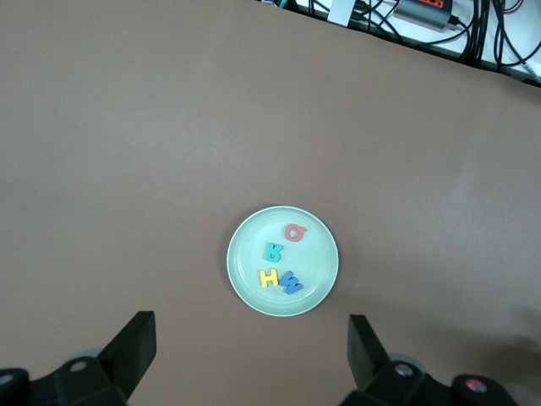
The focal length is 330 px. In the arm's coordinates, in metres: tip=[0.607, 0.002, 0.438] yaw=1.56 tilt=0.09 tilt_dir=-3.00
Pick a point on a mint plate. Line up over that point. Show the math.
Mint plate: at (245, 292)
Going straight down, the gripper lands at: (271, 240)
Offset right in the picture ≈ -0.049 m
Offset up in the picture ≈ -0.093 m
Picture right, in the arm's axes = (cos(yaw), sin(yaw)) = (cos(1.56), sin(1.56)) = (0.011, 1.000)
Picture up, in the arm's axes = (-sin(yaw), cos(yaw)) = (-1.000, 0.011)
Move = offset right × picture right + offset up × picture up = -0.049 × (0.011, 1.000) + (-0.093) × (-1.000, 0.011) = (0.092, -0.050) m
Target = tip + move = (0.607, 0.002) + (0.092, -0.050) = (0.699, -0.048) m
Length of the move = √(0.092² + (-0.050)²) = 0.105 m
Lined up before moving (within 0.02 m)? 0.105 ≥ 0.02, so no
